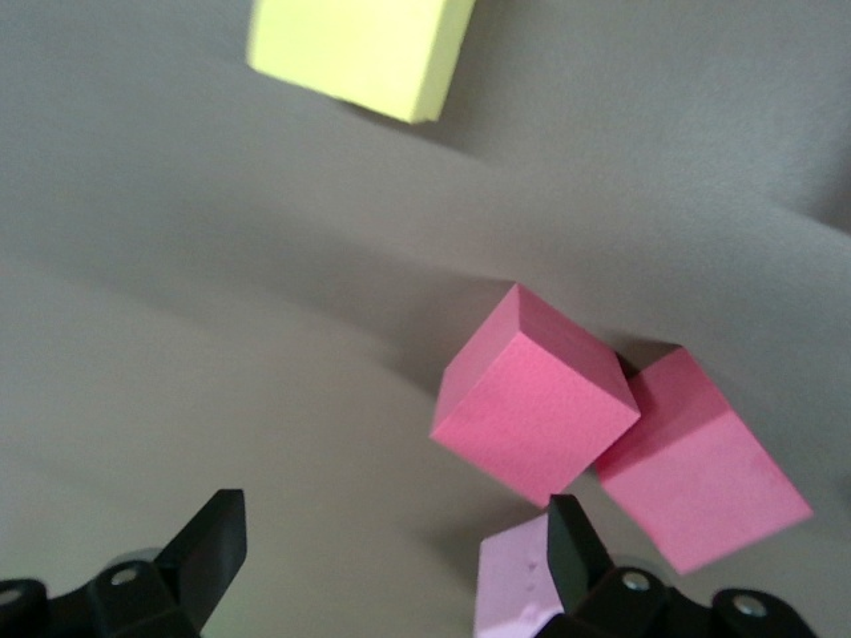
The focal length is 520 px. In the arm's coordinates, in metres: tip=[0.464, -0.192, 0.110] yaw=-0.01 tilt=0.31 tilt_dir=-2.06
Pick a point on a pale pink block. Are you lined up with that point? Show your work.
Pale pink block: pixel (689, 472)
Where the gripper would land: (440, 367)
Offset right in the image ≈ 0.107 m
Offset up in the image ≈ -0.013 m
Image right, in the arm's axes = (cos(yaw), sin(yaw)) = (cos(-0.01), sin(-0.01)) = (1.000, -0.010)
Image up, in the arm's axes = (-sin(yaw), cos(yaw)) = (0.010, 1.000)
Move = offset right * image right + offset up * image up = 0.107 * (1.000, -0.010) + (-0.013) * (0.010, 1.000) = (0.107, -0.014) m
Goal = tip + move = (0.464, -0.192) + (0.107, -0.014) = (0.571, -0.206) m
Length of the move = sqrt(0.107^2 + (-0.014)^2) = 0.108 m
Lined up (within 0.02 m)? 0.108 >= 0.02, so no
